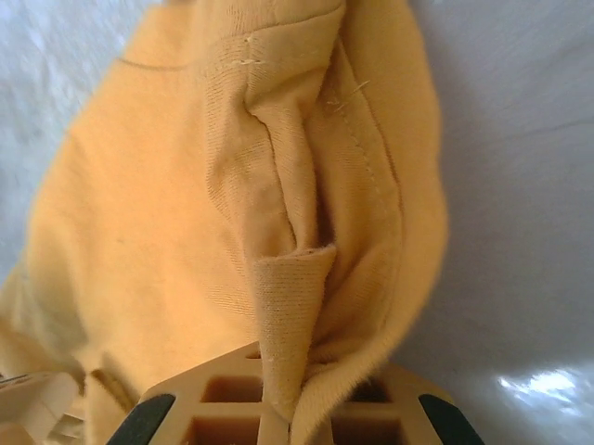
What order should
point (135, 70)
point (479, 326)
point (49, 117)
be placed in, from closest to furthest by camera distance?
point (479, 326) < point (135, 70) < point (49, 117)

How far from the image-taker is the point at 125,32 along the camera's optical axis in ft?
0.430

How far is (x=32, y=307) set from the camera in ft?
0.715

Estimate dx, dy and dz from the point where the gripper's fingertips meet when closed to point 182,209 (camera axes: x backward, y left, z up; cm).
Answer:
(-3.2, 4.0, 3.8)

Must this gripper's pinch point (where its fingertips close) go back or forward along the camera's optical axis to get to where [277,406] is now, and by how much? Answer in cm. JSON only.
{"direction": "back", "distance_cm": 3.4}

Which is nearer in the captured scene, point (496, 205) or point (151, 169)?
point (496, 205)

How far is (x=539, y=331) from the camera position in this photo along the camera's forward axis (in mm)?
78

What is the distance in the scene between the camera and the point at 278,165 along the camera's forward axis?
0.080 m

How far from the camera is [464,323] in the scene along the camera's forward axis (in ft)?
0.284

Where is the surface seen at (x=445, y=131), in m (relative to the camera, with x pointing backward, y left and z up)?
(-0.078, -0.032, 0.019)

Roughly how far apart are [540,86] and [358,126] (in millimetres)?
35

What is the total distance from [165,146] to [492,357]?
0.114 m

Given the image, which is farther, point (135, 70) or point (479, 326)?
point (135, 70)

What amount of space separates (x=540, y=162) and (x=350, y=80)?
43 mm

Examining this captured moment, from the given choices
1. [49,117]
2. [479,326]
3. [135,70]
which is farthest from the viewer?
[49,117]

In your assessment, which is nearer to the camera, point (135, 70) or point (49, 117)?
point (135, 70)

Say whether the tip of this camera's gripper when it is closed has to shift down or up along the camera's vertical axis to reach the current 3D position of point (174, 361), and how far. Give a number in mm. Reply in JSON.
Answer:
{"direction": "down", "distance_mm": 23}

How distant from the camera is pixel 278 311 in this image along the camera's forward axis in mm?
64

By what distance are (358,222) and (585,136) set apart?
1.75 inches

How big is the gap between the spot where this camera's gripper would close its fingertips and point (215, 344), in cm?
4.4

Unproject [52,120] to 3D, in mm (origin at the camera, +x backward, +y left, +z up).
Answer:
(-181, 121, 50)

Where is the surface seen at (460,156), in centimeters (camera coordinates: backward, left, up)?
(-7.8, -3.6, 1.4)

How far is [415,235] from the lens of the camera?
0.267ft

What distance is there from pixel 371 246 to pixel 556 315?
1.58 inches

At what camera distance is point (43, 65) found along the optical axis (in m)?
0.172

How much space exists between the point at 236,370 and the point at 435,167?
0.059m

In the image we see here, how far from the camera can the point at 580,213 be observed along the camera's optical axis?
0.068 meters
